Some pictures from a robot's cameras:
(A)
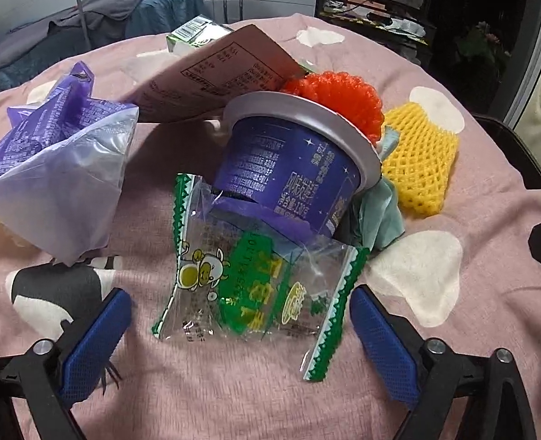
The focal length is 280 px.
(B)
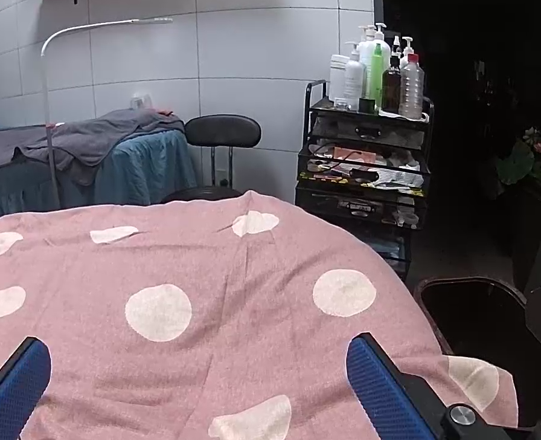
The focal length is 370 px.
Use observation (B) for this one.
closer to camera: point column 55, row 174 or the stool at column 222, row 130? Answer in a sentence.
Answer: Looking at point column 55, row 174 and the stool at column 222, row 130, what sits nearer the lens is point column 55, row 174.
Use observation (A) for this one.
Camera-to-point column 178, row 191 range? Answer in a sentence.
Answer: Point column 178, row 191 has a depth from the camera of 10.0 centimetres.
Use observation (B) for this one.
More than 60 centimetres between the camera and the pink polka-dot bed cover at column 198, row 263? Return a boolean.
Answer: false
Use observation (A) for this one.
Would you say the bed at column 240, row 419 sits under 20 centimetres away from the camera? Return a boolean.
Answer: true
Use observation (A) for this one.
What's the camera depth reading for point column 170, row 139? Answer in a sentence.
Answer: The depth of point column 170, row 139 is 19.5 centimetres.
